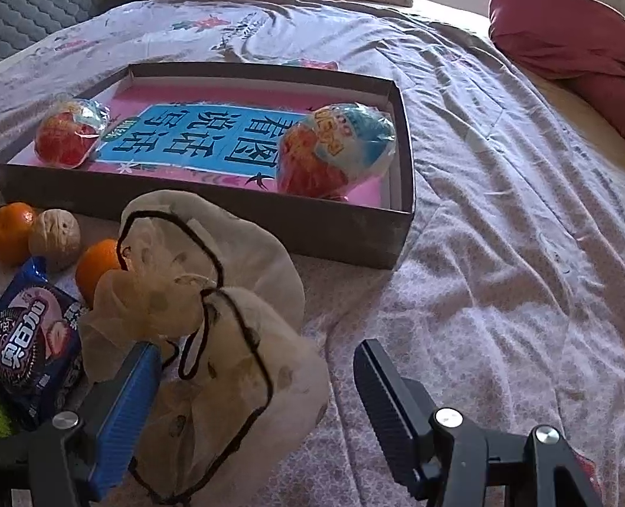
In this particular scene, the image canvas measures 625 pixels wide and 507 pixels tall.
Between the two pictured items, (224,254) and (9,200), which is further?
(9,200)

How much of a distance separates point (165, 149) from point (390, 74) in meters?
0.315

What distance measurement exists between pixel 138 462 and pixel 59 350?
0.061m

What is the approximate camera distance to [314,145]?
185mm

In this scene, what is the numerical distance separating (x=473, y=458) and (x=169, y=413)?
0.279ft

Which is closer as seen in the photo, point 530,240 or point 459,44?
point 530,240

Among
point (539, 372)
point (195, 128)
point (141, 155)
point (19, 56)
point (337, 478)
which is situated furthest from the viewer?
point (19, 56)

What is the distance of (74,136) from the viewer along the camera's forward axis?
20.9cm

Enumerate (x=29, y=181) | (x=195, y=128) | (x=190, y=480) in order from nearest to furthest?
(x=190, y=480) → (x=29, y=181) → (x=195, y=128)

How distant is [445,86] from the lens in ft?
1.346

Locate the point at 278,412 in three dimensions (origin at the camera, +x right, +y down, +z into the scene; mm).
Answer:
(-8, 44, 94)

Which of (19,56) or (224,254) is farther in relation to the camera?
(19,56)

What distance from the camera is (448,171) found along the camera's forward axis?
0.886 ft

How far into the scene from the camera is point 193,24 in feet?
1.813

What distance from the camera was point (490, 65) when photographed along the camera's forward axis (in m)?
0.513

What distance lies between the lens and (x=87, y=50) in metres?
0.464

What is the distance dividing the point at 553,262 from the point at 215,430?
219 millimetres

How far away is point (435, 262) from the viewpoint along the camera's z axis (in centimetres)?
19.6

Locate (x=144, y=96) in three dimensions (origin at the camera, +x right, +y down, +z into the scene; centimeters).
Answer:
(-17.7, -17.2, 33.6)

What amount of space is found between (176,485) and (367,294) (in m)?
0.123

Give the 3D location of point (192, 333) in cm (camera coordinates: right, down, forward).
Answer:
(-3.6, 2.4, 10.3)

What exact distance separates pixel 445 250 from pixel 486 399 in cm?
9.1

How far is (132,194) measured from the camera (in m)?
0.185
